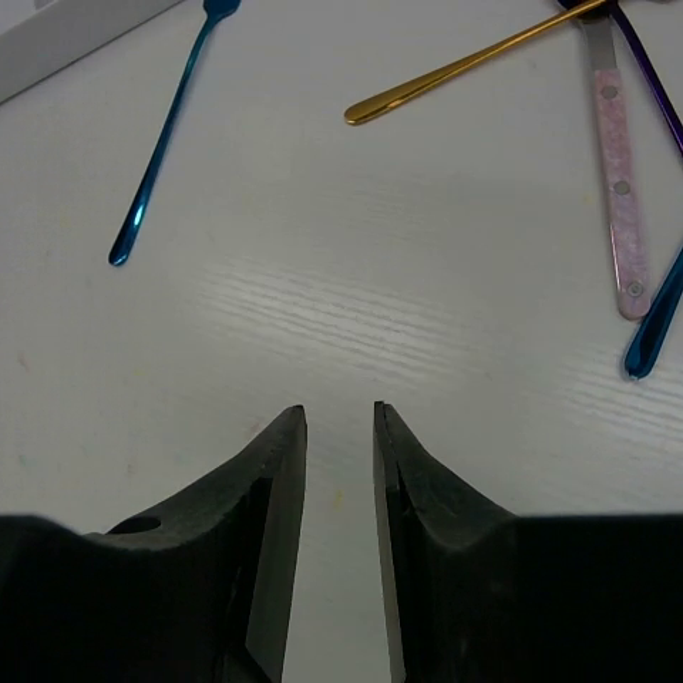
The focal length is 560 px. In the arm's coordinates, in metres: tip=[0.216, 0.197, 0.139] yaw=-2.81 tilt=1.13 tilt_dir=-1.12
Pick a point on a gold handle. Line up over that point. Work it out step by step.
Gold handle: at (399, 96)
Where the gripper would land: (414, 444)
Offset right in the picture ≈ 0.001 m
Offset up in the picture ≈ 0.177 m
Picture right, in the arm's axes = (cos(yaw), sin(yaw)) = (cos(-2.81), sin(-2.81)) = (-0.946, -0.326)
Picture up, in the arm's axes = (-sin(yaw), cos(yaw)) = (0.326, -0.946)
Move = offset right × picture right + offset up × picture up = 0.001 × (-0.946, -0.326) + 0.177 × (0.326, -0.946) = (0.057, -0.168) m
New position = tip + move = (0.216, 0.197) + (0.057, -0.168) = (0.273, 0.029) m
Length of the move = √(0.057² + (-0.168)²) = 0.177 m
Already lined up (within 0.02 m)? 0.177 ≥ 0.02, so no
